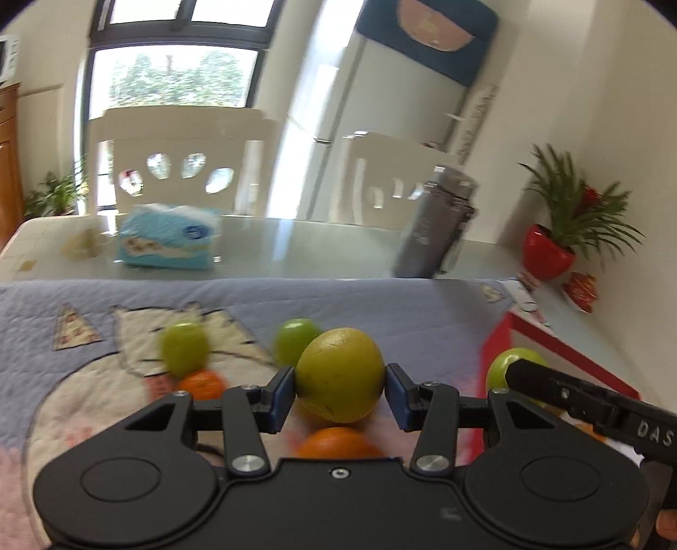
1. What is the Euclidean distance between the shiny blue plastic-wrapped tissue pack located at (x=169, y=236) and the brushed grey metal flask located at (x=439, y=220)? (Unit: centimeters)
approx. 36.4 cm
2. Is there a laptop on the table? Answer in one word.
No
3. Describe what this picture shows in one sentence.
A black gripper holds a yellowish fruit above a cloth-covered table with more fruit, a tissue pack, a grey flask and a potted plant, with chairs and a window behind.
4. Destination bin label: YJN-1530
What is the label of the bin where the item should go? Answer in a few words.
Bin YJN-1530
5. Estimate the distance that separates the yellow-green fruit located at (x=340, y=375) and the spot at pixel (x=359, y=125). (Unit: centimeters)
approx. 108.2 cm
6. Now determine: the brushed grey metal flask located at (x=439, y=220) or the spot at pixel (x=518, y=297), which is farther from the camera?
the spot at pixel (x=518, y=297)
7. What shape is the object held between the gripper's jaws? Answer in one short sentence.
It is round, like a ball.
